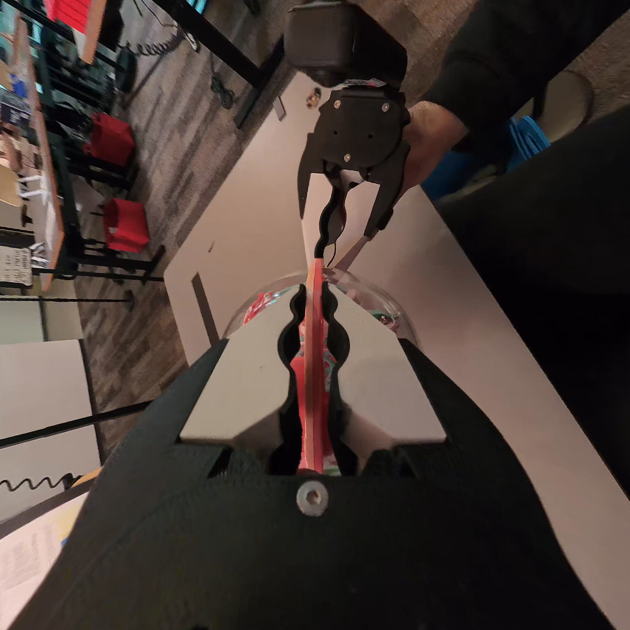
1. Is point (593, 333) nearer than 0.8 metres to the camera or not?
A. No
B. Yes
B
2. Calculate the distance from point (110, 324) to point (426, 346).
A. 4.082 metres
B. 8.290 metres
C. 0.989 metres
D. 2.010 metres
A
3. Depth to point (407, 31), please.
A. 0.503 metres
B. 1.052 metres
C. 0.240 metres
B
